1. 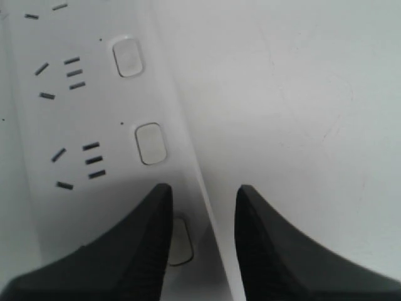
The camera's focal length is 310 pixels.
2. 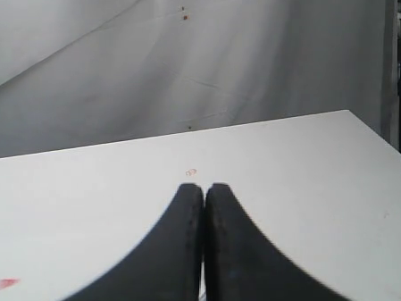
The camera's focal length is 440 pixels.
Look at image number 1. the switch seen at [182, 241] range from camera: 121 millimetres.
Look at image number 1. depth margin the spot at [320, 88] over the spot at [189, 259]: 29 millimetres.
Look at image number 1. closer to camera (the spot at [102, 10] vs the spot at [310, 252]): The spot at [310, 252].
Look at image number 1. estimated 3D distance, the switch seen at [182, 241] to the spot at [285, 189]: 54 millimetres.
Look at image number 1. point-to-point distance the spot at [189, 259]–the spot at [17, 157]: 98 millimetres.
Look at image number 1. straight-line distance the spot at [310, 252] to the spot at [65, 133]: 102 millimetres.
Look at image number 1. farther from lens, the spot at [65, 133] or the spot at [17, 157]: The spot at [17, 157].
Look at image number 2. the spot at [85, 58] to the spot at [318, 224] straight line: 580 millimetres.
